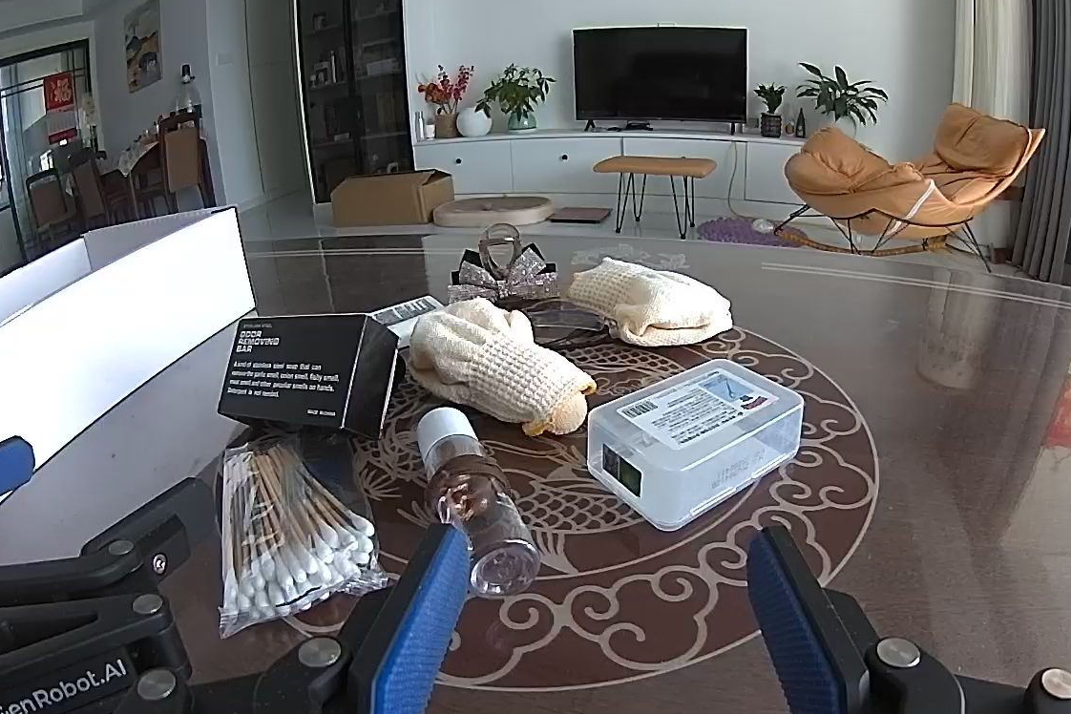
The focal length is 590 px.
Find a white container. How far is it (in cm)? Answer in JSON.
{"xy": [690, 439], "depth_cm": 24.9}
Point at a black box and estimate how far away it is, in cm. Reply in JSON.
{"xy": [293, 370], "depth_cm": 28.2}
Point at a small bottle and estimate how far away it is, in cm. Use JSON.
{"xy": [468, 499], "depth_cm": 22.5}
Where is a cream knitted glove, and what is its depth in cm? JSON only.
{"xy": [473, 353], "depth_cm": 31.2}
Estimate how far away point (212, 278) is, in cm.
44.0
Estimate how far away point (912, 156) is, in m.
2.500
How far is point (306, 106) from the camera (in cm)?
306.0
